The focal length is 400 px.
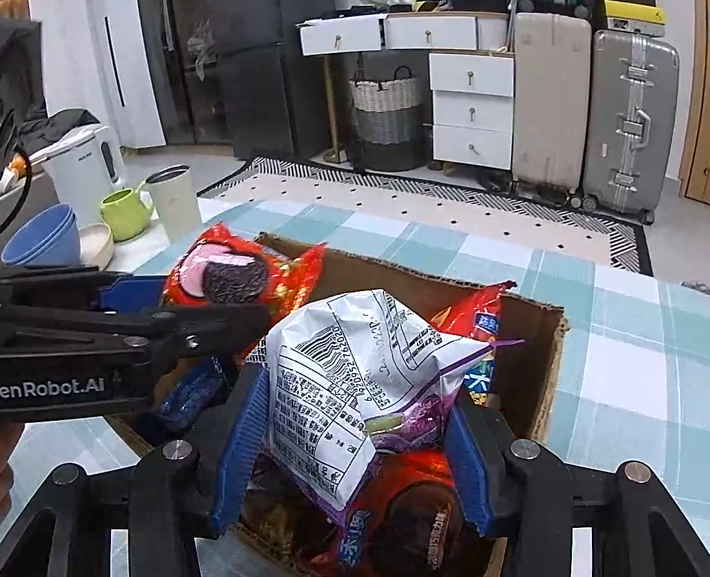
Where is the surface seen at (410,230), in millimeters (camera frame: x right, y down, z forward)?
(80, -83, 558)

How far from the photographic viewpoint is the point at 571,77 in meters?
1.469

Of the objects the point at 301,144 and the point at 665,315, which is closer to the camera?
the point at 665,315

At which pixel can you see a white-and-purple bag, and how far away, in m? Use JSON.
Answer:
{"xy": [351, 379], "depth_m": 0.114}

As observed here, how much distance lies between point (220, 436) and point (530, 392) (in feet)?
0.639

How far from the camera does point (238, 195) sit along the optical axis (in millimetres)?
2257

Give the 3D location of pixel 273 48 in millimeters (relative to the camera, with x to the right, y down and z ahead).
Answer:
(-537, -1597, 2252)

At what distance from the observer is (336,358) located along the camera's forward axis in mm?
118

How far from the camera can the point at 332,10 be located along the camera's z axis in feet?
7.798

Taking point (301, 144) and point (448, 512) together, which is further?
point (301, 144)

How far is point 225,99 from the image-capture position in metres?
2.719

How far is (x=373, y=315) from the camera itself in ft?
0.415

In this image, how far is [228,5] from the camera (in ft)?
7.252

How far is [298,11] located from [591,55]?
186.8 cm

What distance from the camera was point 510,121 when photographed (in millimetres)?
1772

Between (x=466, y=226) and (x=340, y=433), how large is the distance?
1.684 m

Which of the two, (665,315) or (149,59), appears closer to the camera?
(665,315)

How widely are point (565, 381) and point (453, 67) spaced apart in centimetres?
190.1
